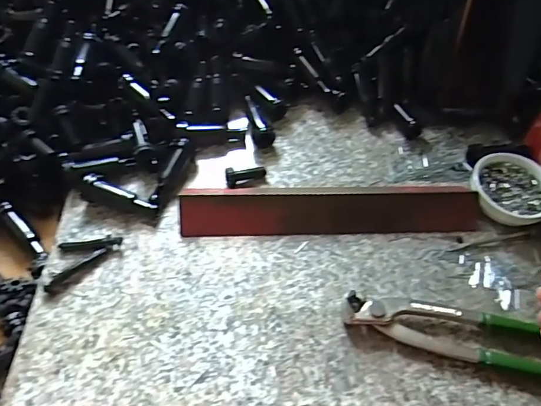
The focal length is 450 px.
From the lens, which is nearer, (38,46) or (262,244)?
(262,244)

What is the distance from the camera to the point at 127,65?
18.22 inches

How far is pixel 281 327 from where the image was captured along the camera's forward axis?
1.145 ft

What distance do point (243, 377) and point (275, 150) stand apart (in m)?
0.214

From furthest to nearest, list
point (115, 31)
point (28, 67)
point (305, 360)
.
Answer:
point (115, 31), point (28, 67), point (305, 360)

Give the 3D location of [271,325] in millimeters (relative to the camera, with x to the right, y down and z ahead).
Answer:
(1, 93, 349)

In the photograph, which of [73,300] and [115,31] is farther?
[115,31]

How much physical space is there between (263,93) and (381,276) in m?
0.225

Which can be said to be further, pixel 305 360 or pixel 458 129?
pixel 458 129

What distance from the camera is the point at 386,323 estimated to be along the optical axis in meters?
0.340

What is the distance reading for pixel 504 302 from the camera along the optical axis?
0.360 meters

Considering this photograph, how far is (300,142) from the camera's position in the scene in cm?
46.1

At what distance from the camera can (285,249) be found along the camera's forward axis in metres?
0.388

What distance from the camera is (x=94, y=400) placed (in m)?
0.321

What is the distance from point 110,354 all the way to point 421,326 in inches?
9.09

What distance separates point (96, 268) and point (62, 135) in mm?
130

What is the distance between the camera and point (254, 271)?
375 millimetres

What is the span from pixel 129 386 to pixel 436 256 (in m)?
0.259

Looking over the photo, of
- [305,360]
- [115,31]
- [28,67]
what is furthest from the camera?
[115,31]

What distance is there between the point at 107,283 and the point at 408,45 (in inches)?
15.22

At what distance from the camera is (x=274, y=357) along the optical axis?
0.336 m

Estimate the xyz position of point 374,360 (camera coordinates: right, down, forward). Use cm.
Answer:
(7.7, 11.5, 33.4)

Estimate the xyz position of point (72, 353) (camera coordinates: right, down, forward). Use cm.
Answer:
(-14.0, 10.6, 33.9)
